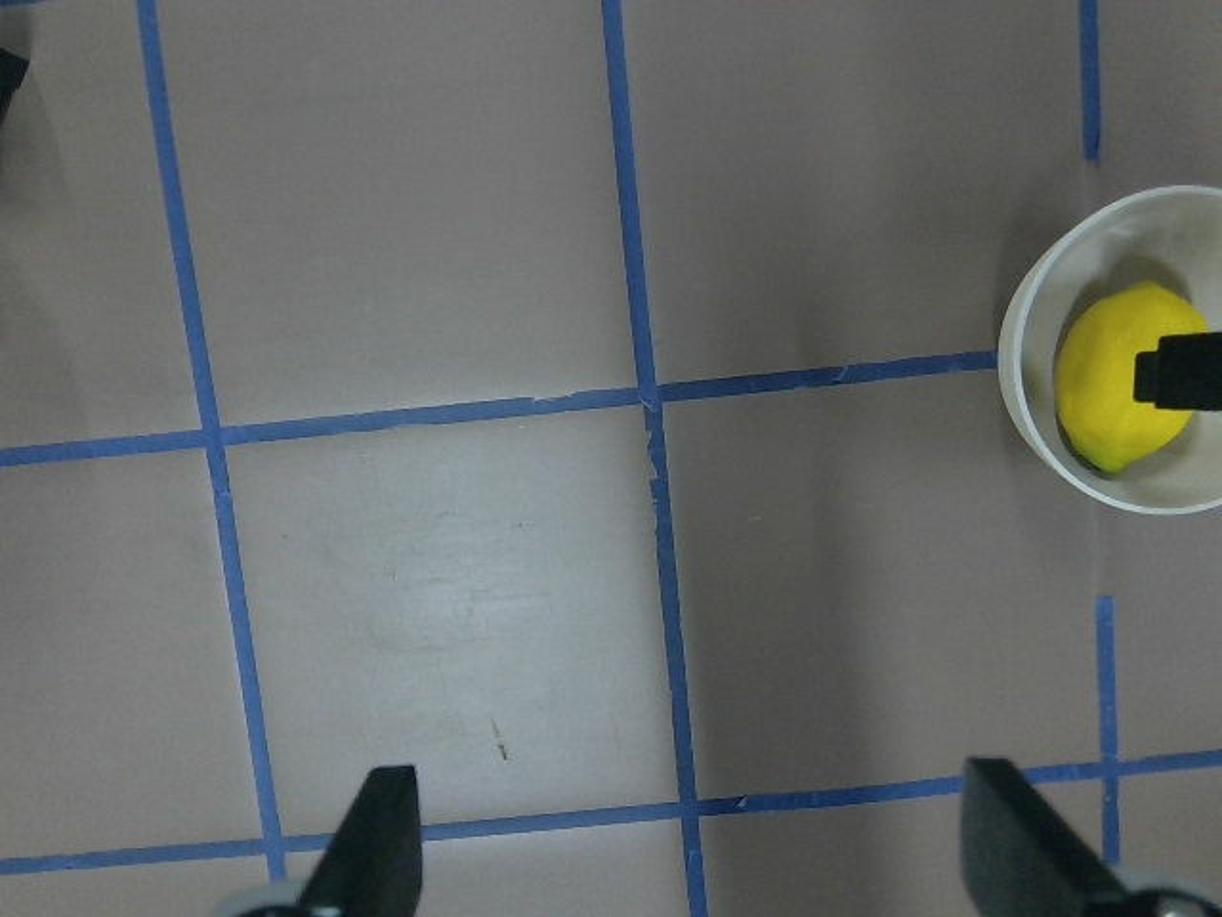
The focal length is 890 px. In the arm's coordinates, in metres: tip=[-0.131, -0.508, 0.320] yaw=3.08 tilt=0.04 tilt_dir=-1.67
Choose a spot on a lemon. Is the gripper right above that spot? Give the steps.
Lemon: at (1114, 430)
Where the gripper would land: (643, 521)
Offset right in the image ≈ 0.228 m
Offset up in the image ≈ 0.045 m
Image right, in the arm's axes = (cos(yaw), sin(yaw)) = (cos(3.08), sin(3.08)) = (-0.998, 0.062)
Image up, in the arm's axes = (-sin(yaw), cos(yaw)) = (-0.062, -0.998)
Move = offset right × image right + offset up × image up = 0.228 × (-0.998, 0.062) + 0.045 × (-0.062, -0.998) = (-0.230, -0.031) m
Goal = tip + move = (-0.131, -0.508) + (-0.230, -0.031) = (-0.361, -0.539) m
Length of the move = √((-0.230)² + (-0.031)²) = 0.232 m
Lined up (within 0.02 m)? 0.232 ≥ 0.02, so no
